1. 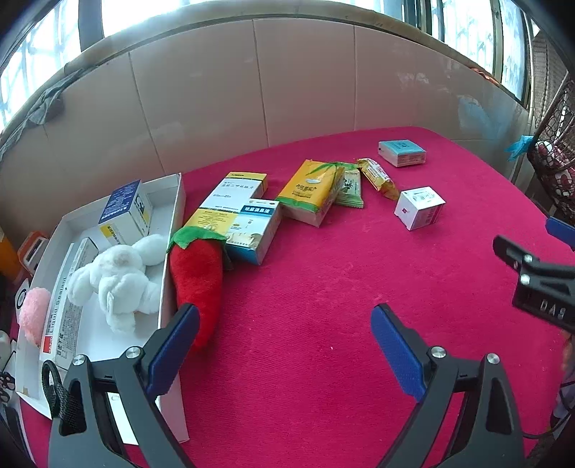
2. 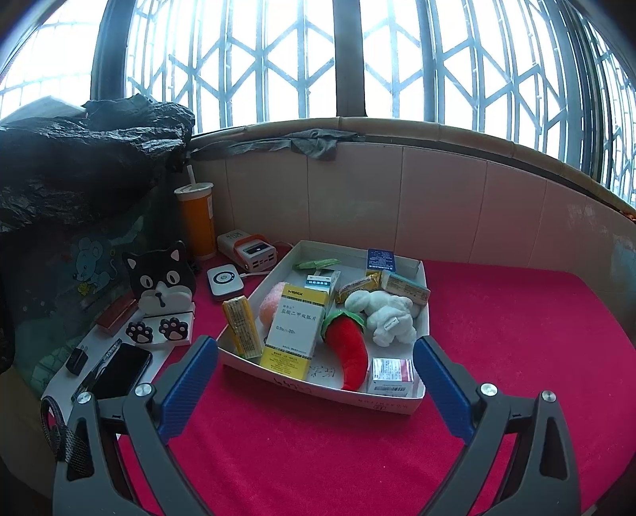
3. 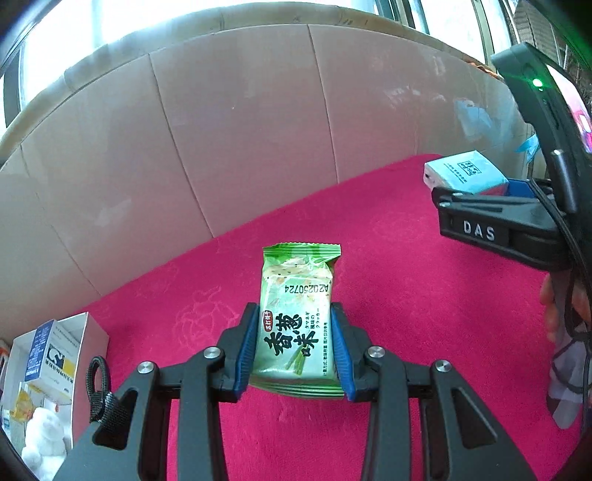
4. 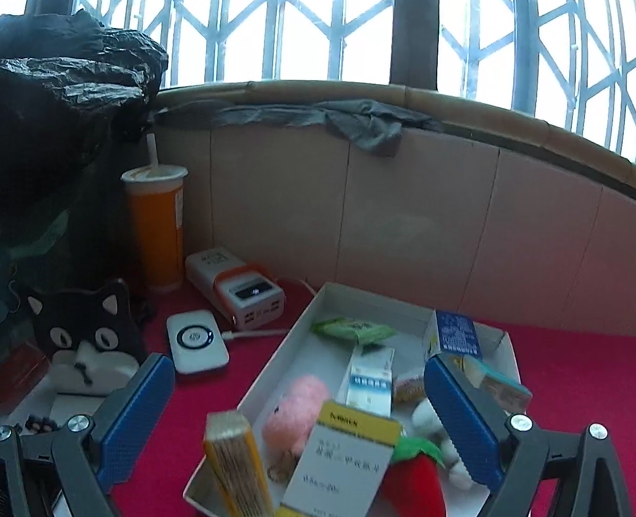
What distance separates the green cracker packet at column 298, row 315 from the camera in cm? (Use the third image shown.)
11
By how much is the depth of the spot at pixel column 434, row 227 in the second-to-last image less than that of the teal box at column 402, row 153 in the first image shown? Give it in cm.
9
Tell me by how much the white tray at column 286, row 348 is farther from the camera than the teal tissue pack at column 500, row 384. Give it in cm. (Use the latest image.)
7
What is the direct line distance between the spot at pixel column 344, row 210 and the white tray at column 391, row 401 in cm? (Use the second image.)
40
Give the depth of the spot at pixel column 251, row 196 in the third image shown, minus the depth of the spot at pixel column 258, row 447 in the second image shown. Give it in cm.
8
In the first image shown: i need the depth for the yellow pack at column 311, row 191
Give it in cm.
23
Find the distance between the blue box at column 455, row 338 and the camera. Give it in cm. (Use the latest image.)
31
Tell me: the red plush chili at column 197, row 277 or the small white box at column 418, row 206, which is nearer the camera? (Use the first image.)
red plush chili
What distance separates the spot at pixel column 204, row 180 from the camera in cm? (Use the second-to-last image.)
24
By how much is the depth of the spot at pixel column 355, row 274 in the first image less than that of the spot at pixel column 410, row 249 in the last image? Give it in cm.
23
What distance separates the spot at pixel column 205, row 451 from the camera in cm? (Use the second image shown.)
19
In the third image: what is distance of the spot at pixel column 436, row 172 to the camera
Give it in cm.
15
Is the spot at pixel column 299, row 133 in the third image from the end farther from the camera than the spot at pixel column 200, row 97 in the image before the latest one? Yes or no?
Yes.
